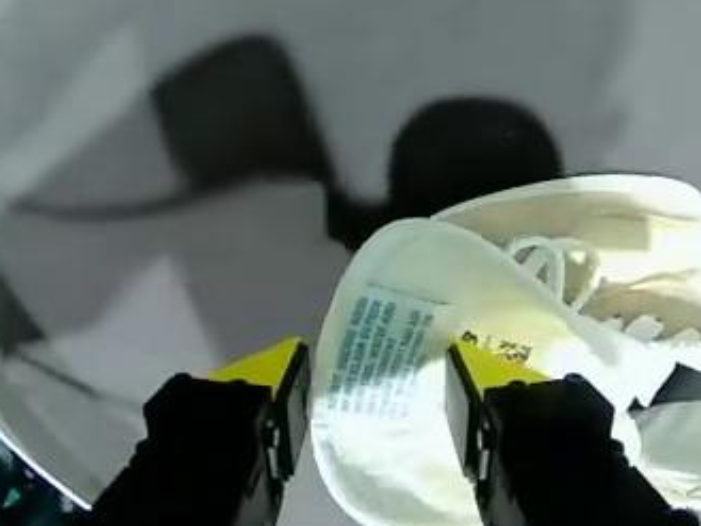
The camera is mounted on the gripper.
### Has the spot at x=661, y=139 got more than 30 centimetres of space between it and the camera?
no

